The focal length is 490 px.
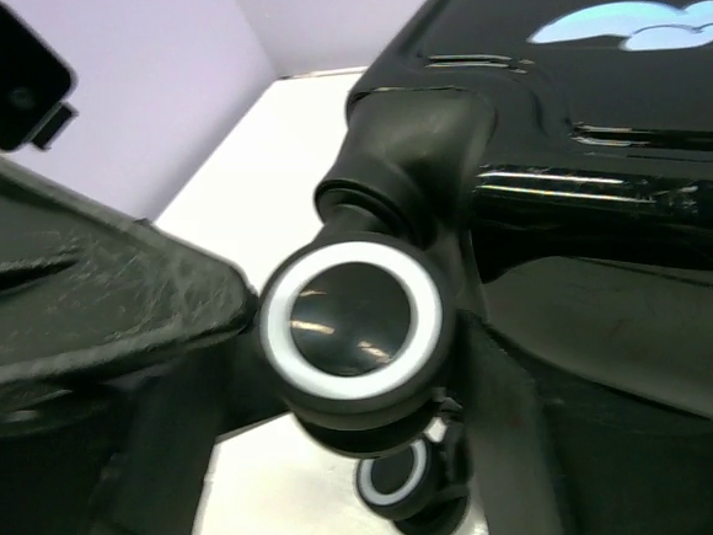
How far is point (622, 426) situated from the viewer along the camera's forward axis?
0.211 feet

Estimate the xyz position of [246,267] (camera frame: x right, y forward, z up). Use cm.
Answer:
(-11.9, 52.7, 0.0)

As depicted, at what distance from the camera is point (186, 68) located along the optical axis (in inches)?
28.40

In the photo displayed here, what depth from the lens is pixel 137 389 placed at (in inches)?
3.57

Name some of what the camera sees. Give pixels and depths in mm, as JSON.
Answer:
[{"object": "white-ringed wheel", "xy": [350, 321], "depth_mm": 120}]

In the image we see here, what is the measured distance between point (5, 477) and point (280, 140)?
0.657 m

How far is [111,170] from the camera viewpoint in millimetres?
655

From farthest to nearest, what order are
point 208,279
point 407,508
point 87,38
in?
1. point 87,38
2. point 407,508
3. point 208,279

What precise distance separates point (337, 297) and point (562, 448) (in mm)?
65

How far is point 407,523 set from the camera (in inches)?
11.40

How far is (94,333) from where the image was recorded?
8.1 centimetres

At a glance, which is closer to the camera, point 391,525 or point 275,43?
point 391,525

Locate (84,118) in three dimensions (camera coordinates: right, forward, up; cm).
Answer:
(-35.0, 61.8, 19.1)

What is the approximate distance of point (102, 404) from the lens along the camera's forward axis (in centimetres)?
8.2

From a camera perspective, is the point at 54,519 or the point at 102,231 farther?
the point at 102,231

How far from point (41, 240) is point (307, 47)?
0.741 m

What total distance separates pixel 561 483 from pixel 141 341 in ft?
0.233

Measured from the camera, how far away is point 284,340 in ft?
0.384
